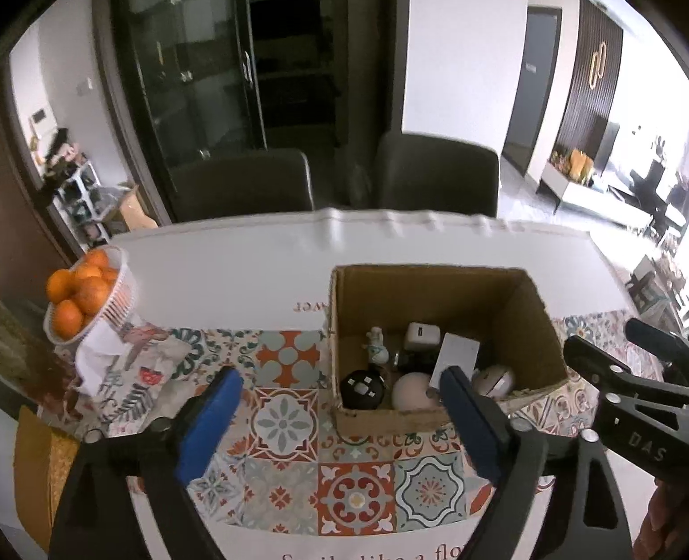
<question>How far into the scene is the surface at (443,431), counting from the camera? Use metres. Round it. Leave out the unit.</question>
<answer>0.31</answer>
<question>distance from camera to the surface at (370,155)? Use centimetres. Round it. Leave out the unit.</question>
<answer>152</answer>
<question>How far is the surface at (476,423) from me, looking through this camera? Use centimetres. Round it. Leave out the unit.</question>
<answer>7</answer>
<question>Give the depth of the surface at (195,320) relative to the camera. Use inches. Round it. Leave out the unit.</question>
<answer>16</answer>
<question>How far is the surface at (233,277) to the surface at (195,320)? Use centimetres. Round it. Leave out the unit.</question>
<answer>11</answer>
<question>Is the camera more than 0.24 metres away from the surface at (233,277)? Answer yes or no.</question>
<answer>yes</answer>
